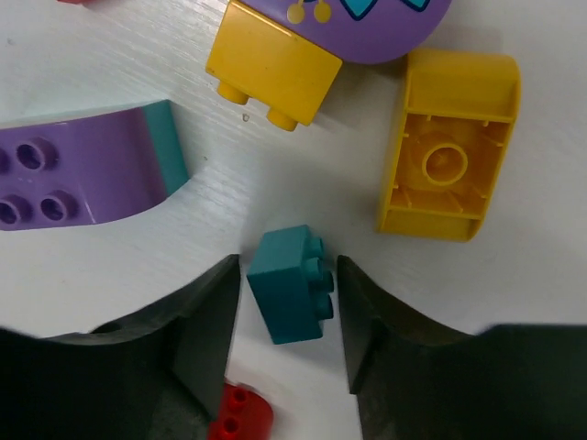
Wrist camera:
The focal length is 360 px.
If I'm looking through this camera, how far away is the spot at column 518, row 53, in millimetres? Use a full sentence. The distance between the lens and the spot at column 518, row 53 is 111 mm.
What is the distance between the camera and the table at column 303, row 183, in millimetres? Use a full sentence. The range from the camera to the table at column 303, row 183 is 137 mm.
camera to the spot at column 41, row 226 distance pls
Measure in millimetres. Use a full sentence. The depth of the spot at column 41, row 226 is 111 mm.
